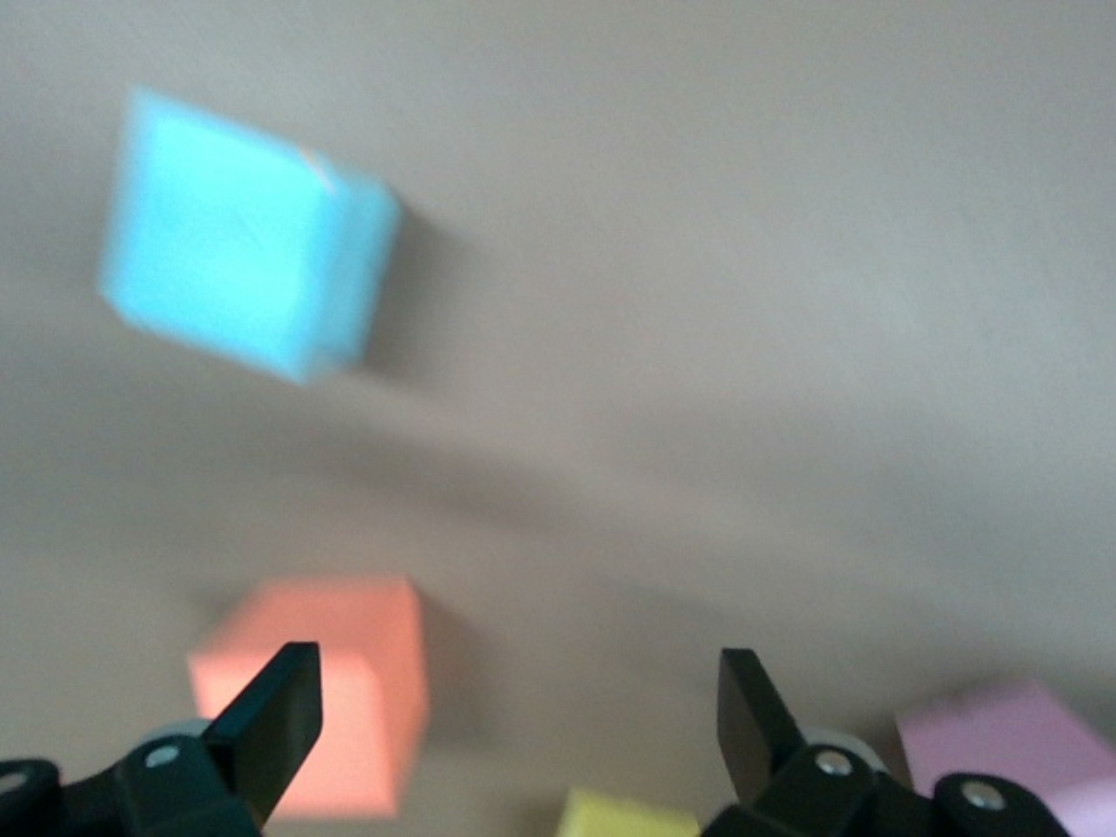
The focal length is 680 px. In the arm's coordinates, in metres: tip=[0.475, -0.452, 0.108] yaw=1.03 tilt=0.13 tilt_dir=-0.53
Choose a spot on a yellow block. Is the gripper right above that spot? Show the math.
Yellow block: at (625, 811)
Spot straight below the gripper: (537, 518)
Offset right in the image ≈ 0.035 m
Offset up in the image ≈ -0.144 m
Image right, in the arm's axes = (cos(yaw), sin(yaw)) = (cos(1.03), sin(1.03)) = (0.515, 0.857)
Image up, in the arm's axes = (-sin(yaw), cos(yaw)) = (-0.857, 0.515)
Move = offset right × image right + offset up × image up = 0.035 × (0.515, 0.857) + (-0.144) × (-0.857, 0.515) = (0.141, -0.044) m
Target = tip + move = (0.475, -0.452) + (0.141, -0.044) = (0.616, -0.496) m
Length of the move = √(0.141² + (-0.044)²) = 0.148 m
Lined up (within 0.02 m)? 0.148 ≥ 0.02, so no
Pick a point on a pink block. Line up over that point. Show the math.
Pink block: at (367, 626)
Spot straight below the gripper: (537, 518)
Offset right in the image ≈ -0.062 m
Offset up in the image ≈ -0.028 m
Image right, in the arm's axes = (cos(yaw), sin(yaw)) = (cos(1.03), sin(1.03)) = (0.515, 0.857)
Image up, in the arm's axes = (-sin(yaw), cos(yaw)) = (-0.857, 0.515)
Move = offset right × image right + offset up × image up = -0.062 × (0.515, 0.857) + (-0.028) × (-0.857, 0.515) = (-0.008, -0.068) m
Target = tip + move = (0.475, -0.452) + (-0.008, -0.068) = (0.467, -0.520) m
Length of the move = √((-0.008)² + (-0.068)²) = 0.068 m
Already lined up (within 0.02 m)? 0.068 ≥ 0.02, so no
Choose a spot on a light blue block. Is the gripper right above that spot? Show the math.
Light blue block: at (250, 248)
Spot straight below the gripper: (537, 518)
Offset right in the image ≈ -0.078 m
Offset up in the image ≈ 0.106 m
Image right, in the arm's axes = (cos(yaw), sin(yaw)) = (cos(1.03), sin(1.03)) = (0.515, 0.857)
Image up, in the arm's axes = (-sin(yaw), cos(yaw)) = (-0.857, 0.515)
Move = offset right × image right + offset up × image up = -0.078 × (0.515, 0.857) + 0.106 × (-0.857, 0.515) = (-0.131, -0.012) m
Target = tip + move = (0.475, -0.452) + (-0.131, -0.012) = (0.344, -0.464) m
Length of the move = √((-0.131)² + (-0.012)²) = 0.132 m
Lined up (within 0.02 m)? 0.132 ≥ 0.02, so no
